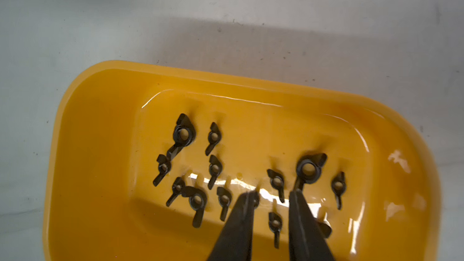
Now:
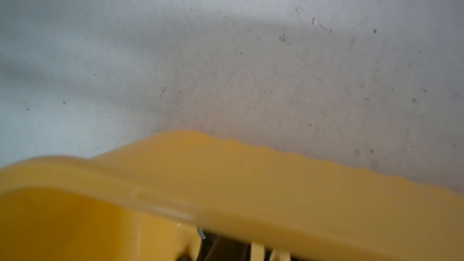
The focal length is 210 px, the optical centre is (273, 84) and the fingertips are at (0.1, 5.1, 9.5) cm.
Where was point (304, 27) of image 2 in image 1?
[229, 23]
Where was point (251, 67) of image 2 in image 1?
[204, 46]
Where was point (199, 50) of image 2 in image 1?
[176, 38]
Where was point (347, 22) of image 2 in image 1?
[250, 20]
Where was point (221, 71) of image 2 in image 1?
[188, 49]
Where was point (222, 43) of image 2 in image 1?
[188, 34]
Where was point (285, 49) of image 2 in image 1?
[220, 36]
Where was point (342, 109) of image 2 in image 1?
[250, 65]
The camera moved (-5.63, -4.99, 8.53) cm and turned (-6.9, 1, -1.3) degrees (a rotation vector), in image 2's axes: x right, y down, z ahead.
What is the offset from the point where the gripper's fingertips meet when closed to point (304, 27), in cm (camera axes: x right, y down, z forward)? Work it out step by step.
Same point in image 1: (229, 23)
Lens distortion: small
Corrected for the turn = (229, 23) rotated by (6.9, -1, 1.3) degrees = (225, -7)
Disparity in x = 225 - 304 = -79 px
Pixels from centre = 225 - 273 = -48 px
Depth = (focal length × move right - pixels from centre × move ahead) / disparity = (210 × (-5.63) - (-48) × 8.53) / (-79) = (-1182.3 - (-409.44)) / (-79) = -772.86 / (-79) = 9.8 cm
Right of the camera ≈ 1.4 cm
Down from the camera ≈ -2.5 cm
Offset = (right, down, depth) - fingertips = (1.4, -2.5, 9.8) - (0.1, 5.1, 9.5) = (1.3, -7.6, 0.3) cm
Between the fingers? no
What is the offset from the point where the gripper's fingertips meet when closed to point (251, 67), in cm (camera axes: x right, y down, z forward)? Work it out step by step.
Same point in image 1: (204, 46)
Lens distortion: small
Corrected for the turn = (204, 46) rotated by (6.9, -1, 1.3) degrees = (199, 17)
Disparity in x = 199 - 251 = -52 px
Pixels from centre = 199 - 273 = -74 px
Depth = (focal length × move right - pixels from centre × move ahead) / disparity = (210 × (-5.63) - (-74) × 8.53) / (-52) = (-1182.3 - (-631.22)) / (-52) = -551.08 / (-52) = 10.6 cm
Right of the camera = (x - centre x) × depth / focal length = (251 - 273) × 10.6 / 210 = -1.1 cm
Down from the camera = (y - centre y) × depth / focal length = (67 - 84) × 10.6 / 210 = -0.9 cm
Offset = (right, down, depth) - fingertips = (-1.1, -0.9, 10.6) - (0.1, 5.1, 9.5) = (-1.2, -6.0, 1.1) cm
Between the fingers? no
